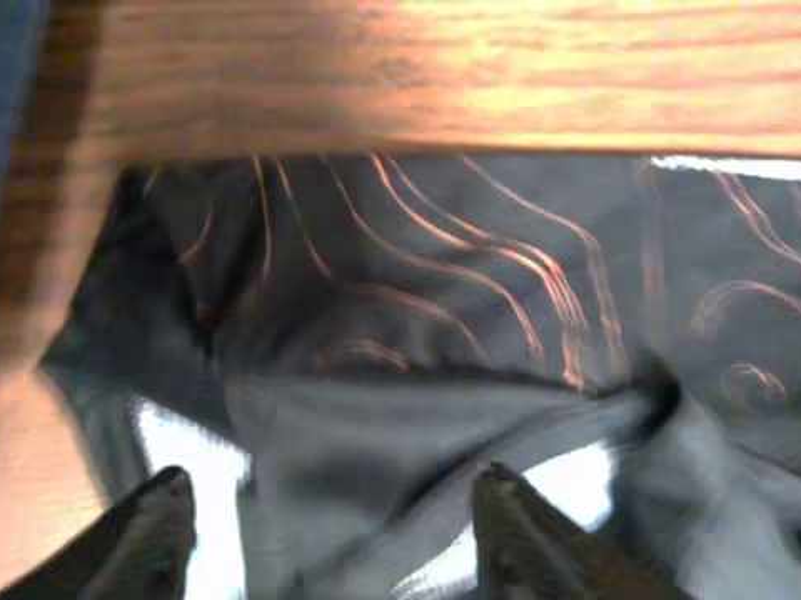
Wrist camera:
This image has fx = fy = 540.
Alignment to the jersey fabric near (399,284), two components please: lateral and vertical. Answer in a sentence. To face the jersey fabric near (399,284) head-on, the hand should translate 19 mm to the right and 9 mm up.
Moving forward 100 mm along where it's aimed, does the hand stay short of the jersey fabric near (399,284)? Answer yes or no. No.
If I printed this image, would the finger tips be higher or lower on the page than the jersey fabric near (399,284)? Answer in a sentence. In the image, the finger tips appear lower than the jersey fabric near (399,284).
